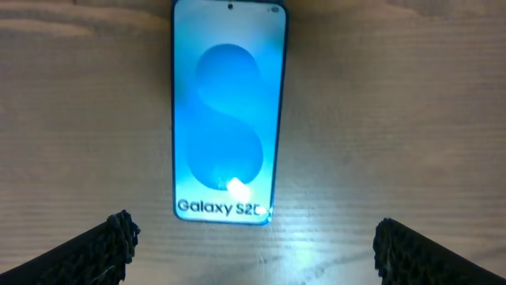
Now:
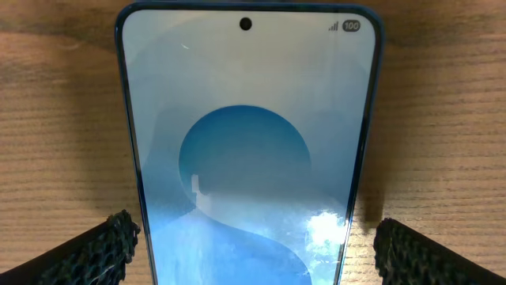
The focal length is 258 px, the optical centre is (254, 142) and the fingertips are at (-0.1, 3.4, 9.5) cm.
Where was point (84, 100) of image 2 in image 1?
[148, 43]
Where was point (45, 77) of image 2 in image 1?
[129, 30]
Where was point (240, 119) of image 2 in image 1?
[226, 52]
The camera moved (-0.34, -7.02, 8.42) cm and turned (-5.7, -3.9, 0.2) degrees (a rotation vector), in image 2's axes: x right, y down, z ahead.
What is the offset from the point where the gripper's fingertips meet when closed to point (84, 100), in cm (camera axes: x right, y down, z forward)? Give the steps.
In image 1: (148, 43)
Lens distortion: small
Corrected for the turn = (148, 43) rotated by (5.7, 3.9, -0.2) degrees = (163, 16)
Disparity in y = 16 - 100 = -84 px
Pixels from centre = 16 - 142 = -126 px
Depth = (focal length * move down - pixels from centre * move ahead) / disparity = (258 * (-7.02) - (-126) * 8.42) / (-84) = (-1811.16 - (-1060.92)) / (-84) = -750.24 / (-84) = 8.9 cm
Right of the camera = (x - centre x) * depth / focal length = (84 - 254) * 8.9 / 258 = -5.9 cm
Down from the camera = (y - centre y) * depth / focal length = (100 - 142) * 8.9 / 258 = -1.4 cm
Offset = (right, down, depth) - fingertips = (-5.9, -1.4, 8.9) - (-0.1, 3.4, 9.5) = (-5.8, -4.8, -0.6) cm
Between the fingers? no
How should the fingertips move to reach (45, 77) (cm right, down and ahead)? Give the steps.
In image 1: (129, 30)
Lens distortion: small
Corrected for the turn = (129, 30) rotated by (5.7, 3.9, -0.2) degrees = (144, 3)
Disparity in x = 144 - 45 = 99 px
Pixels from centre = 144 - 254 = -110 px
Depth = (focal length * move right - pixels from centre * move ahead) / disparity = (258 * (-0.34) - (-110) * 8.42) / 99 = (-87.72 - (-926.2)) / 99 = 838.48 / 99 = 8.5 cm
Right of the camera: about -7.0 cm
Down from the camera: about -2.2 cm
Offset = (right, down, depth) - fingertips = (-7.0, -2.2, 8.5) - (-0.1, 3.4, 9.5) = (-6.9, -5.6, -1.0) cm
Between the fingers? no
